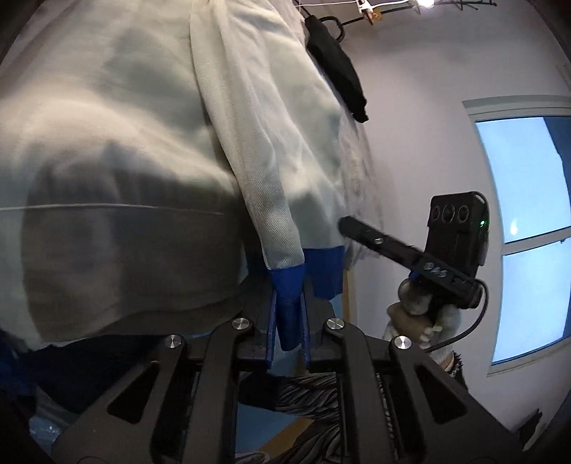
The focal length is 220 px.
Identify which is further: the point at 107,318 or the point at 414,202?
the point at 414,202

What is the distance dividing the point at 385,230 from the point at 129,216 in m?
1.195

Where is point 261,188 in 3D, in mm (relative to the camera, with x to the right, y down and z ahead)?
(-11, -17, 99)

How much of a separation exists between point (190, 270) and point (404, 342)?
0.302ft

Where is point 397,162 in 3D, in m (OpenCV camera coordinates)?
(0.620, -0.341, 1.055)

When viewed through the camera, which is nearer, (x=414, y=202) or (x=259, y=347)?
(x=259, y=347)

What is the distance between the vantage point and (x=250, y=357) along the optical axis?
6.4 centimetres

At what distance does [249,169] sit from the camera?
3.87 inches

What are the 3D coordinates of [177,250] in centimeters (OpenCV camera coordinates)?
(-4.4, 1.0, 8.1)

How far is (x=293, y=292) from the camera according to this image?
0.330 feet

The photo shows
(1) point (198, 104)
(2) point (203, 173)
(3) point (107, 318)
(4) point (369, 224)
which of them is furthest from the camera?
(4) point (369, 224)

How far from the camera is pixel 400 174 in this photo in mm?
1046

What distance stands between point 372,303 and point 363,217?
35.58 inches

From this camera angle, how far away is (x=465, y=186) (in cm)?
82.4

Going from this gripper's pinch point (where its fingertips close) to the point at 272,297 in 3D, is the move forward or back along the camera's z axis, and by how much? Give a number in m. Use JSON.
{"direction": "back", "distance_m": 0.034}

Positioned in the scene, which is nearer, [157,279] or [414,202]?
[157,279]

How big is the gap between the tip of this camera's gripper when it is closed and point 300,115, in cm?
14.6

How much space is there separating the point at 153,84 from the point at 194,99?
2.8 centimetres

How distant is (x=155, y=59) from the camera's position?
0.085 meters

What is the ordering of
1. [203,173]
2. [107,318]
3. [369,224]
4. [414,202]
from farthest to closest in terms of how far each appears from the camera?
1. [414,202]
2. [369,224]
3. [203,173]
4. [107,318]

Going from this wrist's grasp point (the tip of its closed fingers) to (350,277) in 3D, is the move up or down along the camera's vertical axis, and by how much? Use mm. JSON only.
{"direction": "down", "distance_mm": 254}

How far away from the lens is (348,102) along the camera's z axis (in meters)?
0.463

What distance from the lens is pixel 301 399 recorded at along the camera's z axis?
0.268 metres

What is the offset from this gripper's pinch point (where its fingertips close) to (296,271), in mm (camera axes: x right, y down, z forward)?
(6, -13, -28)

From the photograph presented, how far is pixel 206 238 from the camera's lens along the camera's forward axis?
0.300ft

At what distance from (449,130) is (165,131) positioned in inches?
51.83

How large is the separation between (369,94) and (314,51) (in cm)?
106.9
